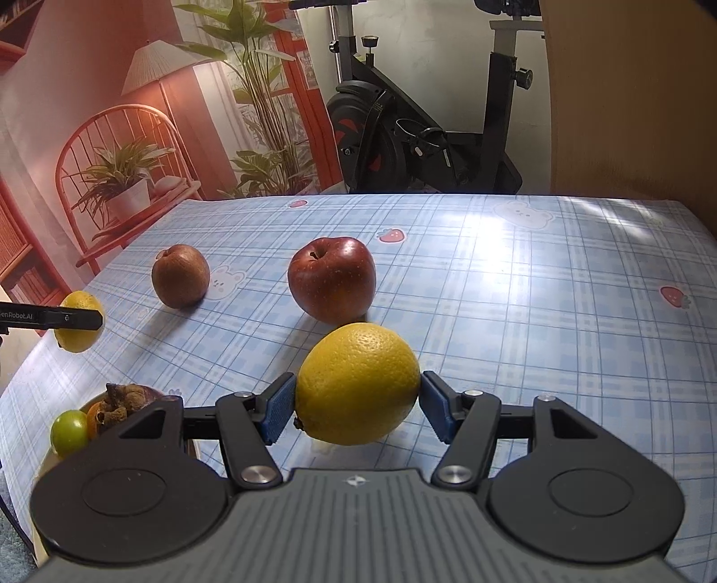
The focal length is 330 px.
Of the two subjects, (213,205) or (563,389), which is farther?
(213,205)

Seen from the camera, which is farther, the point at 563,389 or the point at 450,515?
the point at 563,389

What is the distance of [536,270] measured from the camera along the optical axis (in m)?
0.252

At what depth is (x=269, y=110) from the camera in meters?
0.993

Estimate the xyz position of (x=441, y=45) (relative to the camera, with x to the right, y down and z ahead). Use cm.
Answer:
(33.2, -97.8, 101.3)

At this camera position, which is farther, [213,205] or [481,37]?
[481,37]

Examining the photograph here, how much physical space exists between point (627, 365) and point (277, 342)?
0.262 metres

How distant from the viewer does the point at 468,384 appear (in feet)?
0.642

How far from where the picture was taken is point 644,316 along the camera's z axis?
18.5 cm

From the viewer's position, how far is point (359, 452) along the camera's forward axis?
0.179 metres

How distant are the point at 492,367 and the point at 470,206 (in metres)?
0.218

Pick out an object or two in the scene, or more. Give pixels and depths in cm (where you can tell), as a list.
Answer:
- tablecloth [516, 292]: 24.1 cm
- green fruit [70, 431]
- red apple [332, 278]: 22.5 cm
- plate [51, 461]
- brownish apple [180, 276]: 30.7 cm

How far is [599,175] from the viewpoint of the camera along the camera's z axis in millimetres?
371

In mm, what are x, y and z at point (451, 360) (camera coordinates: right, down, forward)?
(63, 42, 212)

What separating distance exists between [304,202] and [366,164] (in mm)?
880

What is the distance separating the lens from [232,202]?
0.563 metres

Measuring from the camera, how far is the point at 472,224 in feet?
1.062

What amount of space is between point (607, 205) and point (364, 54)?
1.086 metres
